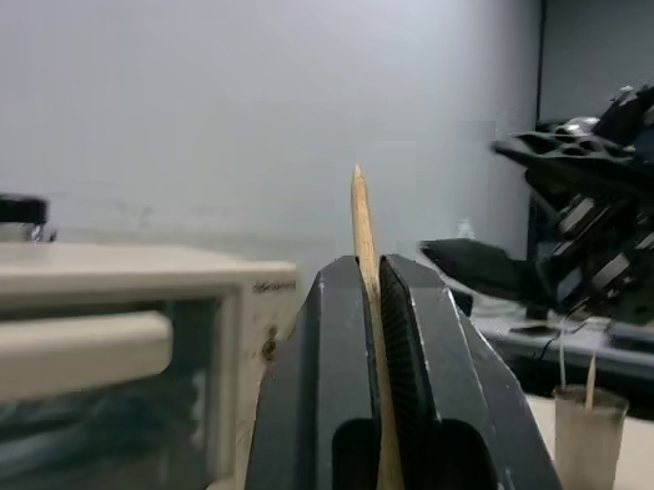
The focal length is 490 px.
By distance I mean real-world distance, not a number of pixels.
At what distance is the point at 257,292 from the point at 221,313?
1.10 inches

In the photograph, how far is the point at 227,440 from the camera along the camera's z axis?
0.321 meters

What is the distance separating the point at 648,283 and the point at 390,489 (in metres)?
0.200

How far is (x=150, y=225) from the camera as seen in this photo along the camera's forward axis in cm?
71.5

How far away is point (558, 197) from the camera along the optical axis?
0.225 meters

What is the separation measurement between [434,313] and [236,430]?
0.947 ft

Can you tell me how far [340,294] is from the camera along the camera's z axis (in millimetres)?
77

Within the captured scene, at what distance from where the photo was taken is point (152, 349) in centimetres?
25.7

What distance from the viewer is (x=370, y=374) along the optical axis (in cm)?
6.3

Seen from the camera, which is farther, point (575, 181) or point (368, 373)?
point (575, 181)

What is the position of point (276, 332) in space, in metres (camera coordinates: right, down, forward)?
(-0.035, 0.061, 0.338)

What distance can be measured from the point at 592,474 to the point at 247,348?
34.1 centimetres

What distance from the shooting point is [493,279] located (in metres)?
0.247

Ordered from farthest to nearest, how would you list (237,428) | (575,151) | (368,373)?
(237,428) → (575,151) → (368,373)

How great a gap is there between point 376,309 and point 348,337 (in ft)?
0.063

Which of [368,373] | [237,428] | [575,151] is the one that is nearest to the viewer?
[368,373]

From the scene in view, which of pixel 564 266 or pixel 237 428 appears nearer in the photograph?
pixel 564 266

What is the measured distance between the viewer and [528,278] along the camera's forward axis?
9.56 inches

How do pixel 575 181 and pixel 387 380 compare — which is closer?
pixel 387 380

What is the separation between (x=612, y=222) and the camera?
0.713 feet

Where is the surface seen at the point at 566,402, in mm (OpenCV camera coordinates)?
(230, 152, 462)

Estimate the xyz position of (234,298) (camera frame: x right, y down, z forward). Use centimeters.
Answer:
(-6.0, 3.5, 31.6)
